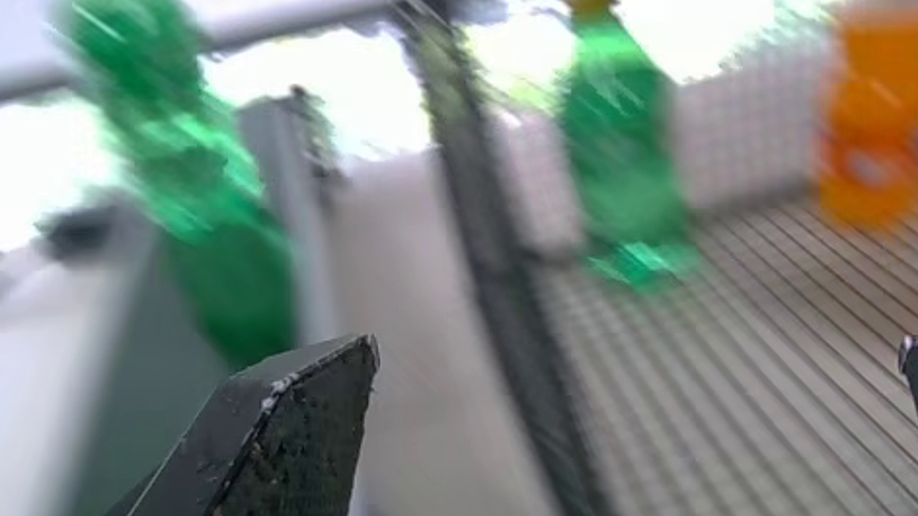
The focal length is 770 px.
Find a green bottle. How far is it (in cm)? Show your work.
Pixel: (127, 30)
Edge pixels: (116, 149), (218, 101)
Size in the image = √((218 − 116)² + (149 − 101)²) = 113 px
True size ≈ 4.6 cm
Distance from the camera = focal length × true size ÷ size in the image = 770 × 4.6 ÷ 113 = 31.3 cm
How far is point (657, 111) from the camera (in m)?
0.382
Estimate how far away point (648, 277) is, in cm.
43.2
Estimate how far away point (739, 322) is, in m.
0.396
